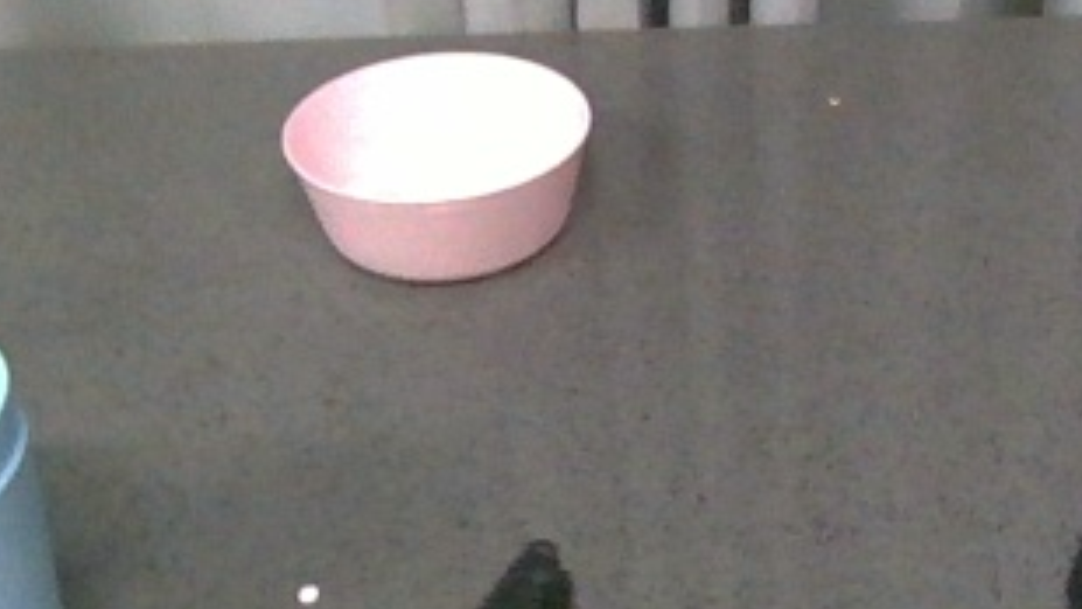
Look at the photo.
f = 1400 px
The physical width of the pink bowl seen at [439, 159] comes out to 0.112 metres.
